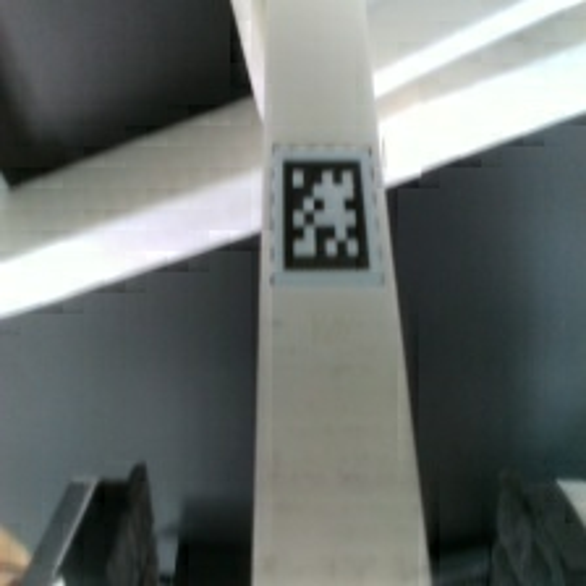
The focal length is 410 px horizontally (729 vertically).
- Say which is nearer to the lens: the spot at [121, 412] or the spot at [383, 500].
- The spot at [383, 500].
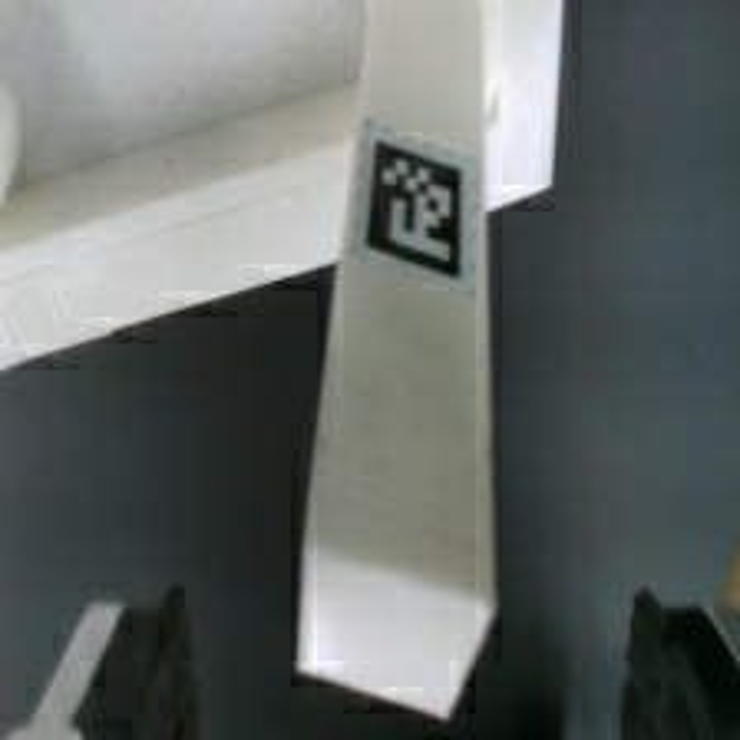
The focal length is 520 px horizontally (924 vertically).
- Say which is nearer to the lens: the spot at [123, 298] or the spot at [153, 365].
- The spot at [123, 298].
